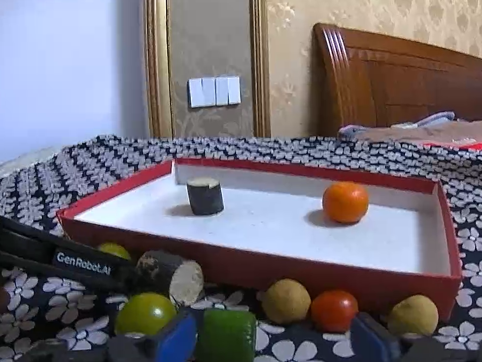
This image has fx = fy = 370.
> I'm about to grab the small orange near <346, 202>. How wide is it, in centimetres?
Approx. 4.2 cm.
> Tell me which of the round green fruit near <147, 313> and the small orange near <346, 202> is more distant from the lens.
The small orange.
